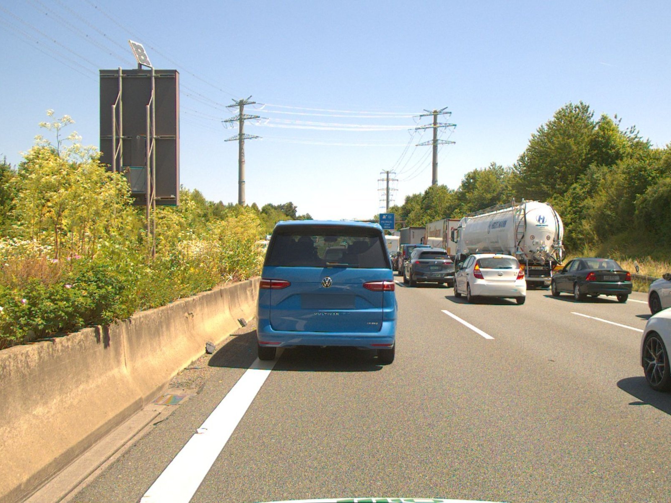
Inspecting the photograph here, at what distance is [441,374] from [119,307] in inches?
159

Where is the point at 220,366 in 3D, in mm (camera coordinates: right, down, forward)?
(-1474, 1411, 8724)

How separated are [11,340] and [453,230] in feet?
162

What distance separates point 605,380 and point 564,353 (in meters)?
2.28

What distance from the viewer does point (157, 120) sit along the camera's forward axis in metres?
11.0

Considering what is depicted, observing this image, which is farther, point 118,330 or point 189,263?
point 189,263

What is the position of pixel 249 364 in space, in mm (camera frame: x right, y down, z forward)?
(-1136, 1429, 8993)

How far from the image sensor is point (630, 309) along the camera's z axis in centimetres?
1886

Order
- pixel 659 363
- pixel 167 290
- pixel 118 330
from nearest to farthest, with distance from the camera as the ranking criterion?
1. pixel 118 330
2. pixel 659 363
3. pixel 167 290

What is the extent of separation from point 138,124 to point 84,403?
6306mm

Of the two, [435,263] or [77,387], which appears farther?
[435,263]

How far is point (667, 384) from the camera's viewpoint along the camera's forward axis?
7484 mm

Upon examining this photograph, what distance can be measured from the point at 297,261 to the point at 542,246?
22843mm

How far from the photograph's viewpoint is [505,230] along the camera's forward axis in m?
31.1

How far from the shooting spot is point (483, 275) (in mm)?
20305

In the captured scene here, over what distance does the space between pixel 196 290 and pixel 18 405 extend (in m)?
5.63

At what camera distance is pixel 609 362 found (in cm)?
951

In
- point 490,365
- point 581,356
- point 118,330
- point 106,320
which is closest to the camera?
point 106,320

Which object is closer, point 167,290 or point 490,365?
point 167,290

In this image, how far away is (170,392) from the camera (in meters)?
7.44

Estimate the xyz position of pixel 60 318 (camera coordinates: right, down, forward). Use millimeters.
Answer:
(-2161, 505, 5385)

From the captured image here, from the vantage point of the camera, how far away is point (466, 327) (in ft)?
45.3

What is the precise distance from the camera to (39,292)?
214 inches
